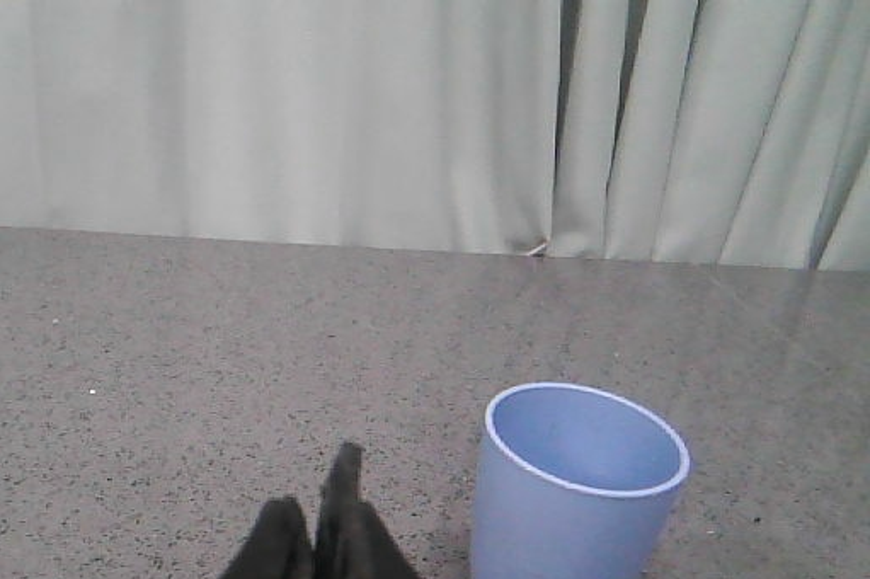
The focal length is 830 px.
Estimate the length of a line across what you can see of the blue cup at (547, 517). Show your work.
Actual span ≈ 7.0 cm
Edge pixels: (475, 485), (644, 561)
Span in the image = sqrt((644 - 475)^2 + (561 - 485)^2) = 185 px
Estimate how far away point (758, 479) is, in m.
0.509
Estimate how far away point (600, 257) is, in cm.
82.1
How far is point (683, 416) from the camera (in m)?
0.567
